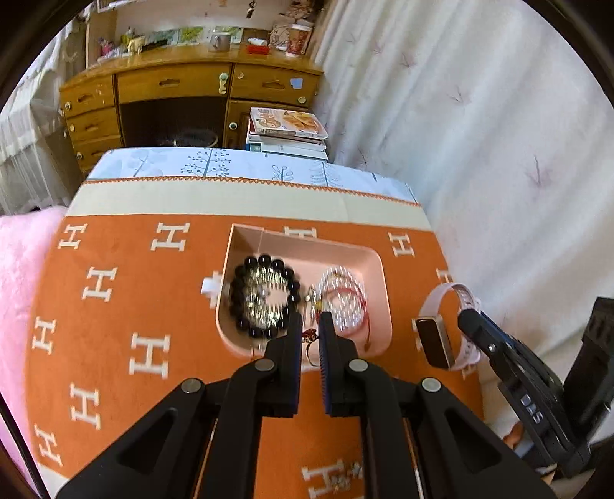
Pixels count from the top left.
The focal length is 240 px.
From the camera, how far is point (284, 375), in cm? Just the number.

7.4

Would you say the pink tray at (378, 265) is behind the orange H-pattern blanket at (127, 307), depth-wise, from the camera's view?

Yep.

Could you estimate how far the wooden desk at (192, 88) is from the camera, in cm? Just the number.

65.7

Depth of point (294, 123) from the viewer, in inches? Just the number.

27.7

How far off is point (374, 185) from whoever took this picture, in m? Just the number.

0.449

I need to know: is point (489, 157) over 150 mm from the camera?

Yep.

